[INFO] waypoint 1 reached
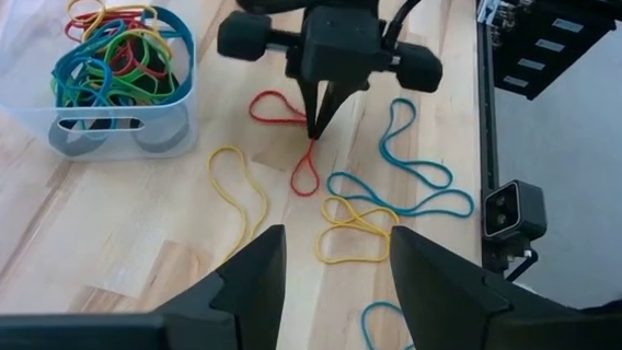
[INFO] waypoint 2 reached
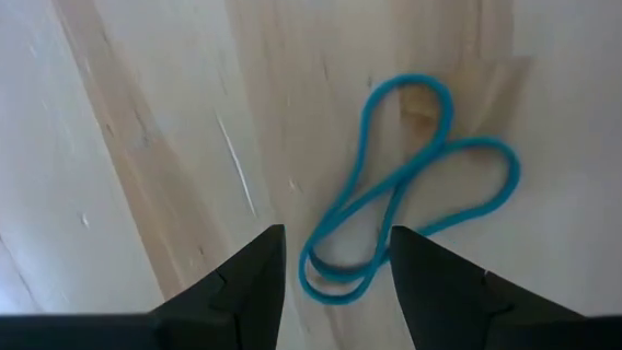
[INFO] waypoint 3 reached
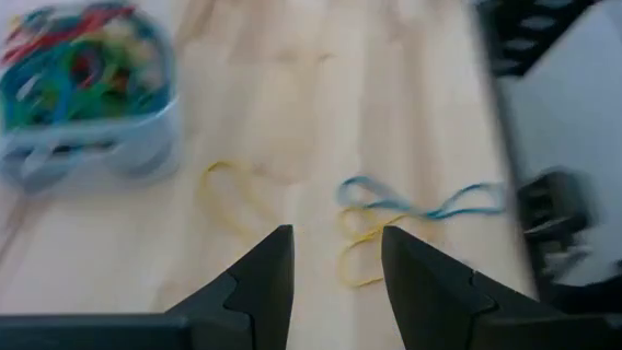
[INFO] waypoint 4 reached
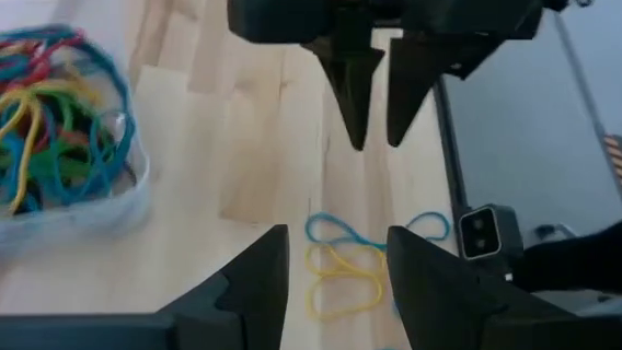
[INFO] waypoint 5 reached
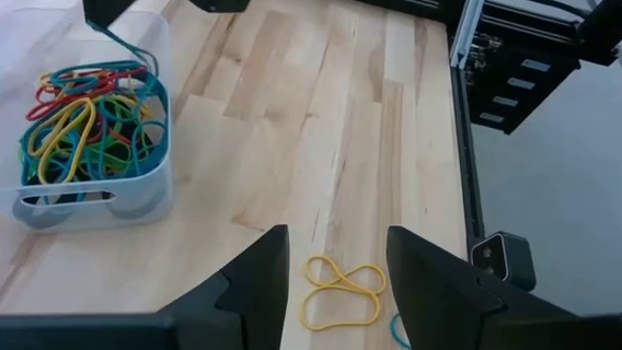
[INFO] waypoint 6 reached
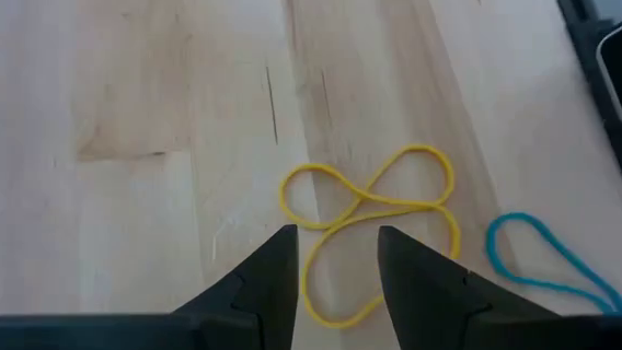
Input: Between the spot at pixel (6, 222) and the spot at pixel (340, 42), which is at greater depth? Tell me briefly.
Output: The spot at pixel (340, 42), by depth.
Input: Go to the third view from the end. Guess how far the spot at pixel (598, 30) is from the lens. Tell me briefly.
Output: I'd say 229.7 centimetres.
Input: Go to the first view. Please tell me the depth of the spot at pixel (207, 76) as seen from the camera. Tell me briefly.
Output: 37.4 centimetres or so.
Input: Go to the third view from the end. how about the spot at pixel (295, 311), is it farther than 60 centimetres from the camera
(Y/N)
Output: N
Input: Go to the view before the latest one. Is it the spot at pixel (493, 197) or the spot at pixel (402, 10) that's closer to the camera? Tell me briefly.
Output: The spot at pixel (402, 10) sits closer.
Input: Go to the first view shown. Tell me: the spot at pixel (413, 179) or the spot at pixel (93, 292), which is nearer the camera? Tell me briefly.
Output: The spot at pixel (93, 292) is in front.
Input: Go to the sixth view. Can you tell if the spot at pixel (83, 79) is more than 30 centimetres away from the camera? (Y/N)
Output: N
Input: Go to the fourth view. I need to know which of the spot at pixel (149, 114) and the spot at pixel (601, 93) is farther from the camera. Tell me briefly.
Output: The spot at pixel (601, 93) is further.
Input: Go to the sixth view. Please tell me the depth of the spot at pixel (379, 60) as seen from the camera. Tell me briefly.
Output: I'd say 16.0 centimetres.
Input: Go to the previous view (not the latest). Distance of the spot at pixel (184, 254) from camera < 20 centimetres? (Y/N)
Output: N
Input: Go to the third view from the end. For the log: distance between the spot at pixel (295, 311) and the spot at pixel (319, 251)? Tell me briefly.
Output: Best guess: 5.3 centimetres.
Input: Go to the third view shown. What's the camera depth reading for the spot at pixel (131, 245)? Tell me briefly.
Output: Roughly 24.3 centimetres from the viewpoint.
